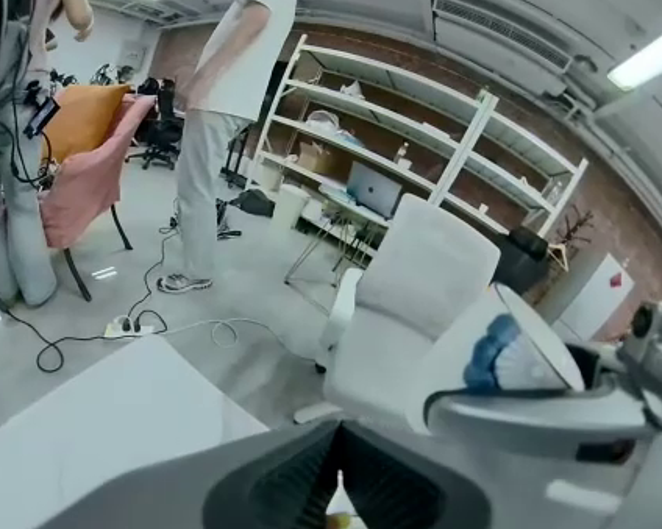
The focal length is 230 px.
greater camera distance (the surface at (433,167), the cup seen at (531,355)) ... The surface at (433,167)
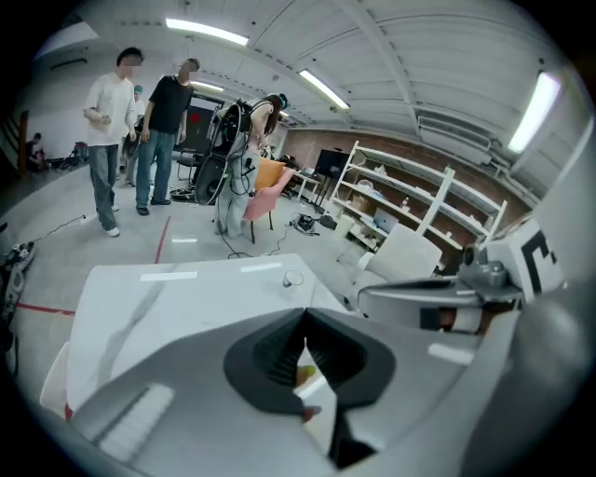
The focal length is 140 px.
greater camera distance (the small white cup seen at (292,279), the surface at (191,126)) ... The surface at (191,126)
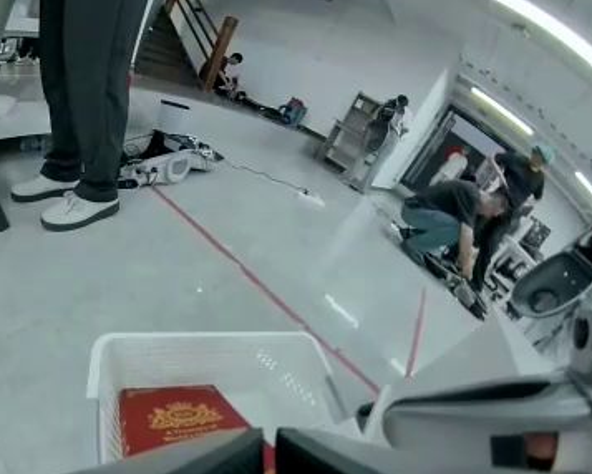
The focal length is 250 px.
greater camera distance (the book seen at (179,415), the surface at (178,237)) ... The surface at (178,237)
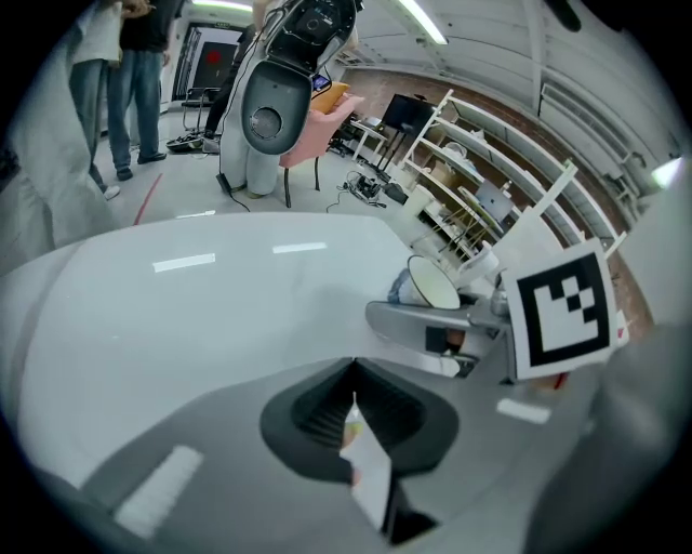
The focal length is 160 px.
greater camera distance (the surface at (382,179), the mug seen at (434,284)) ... The surface at (382,179)
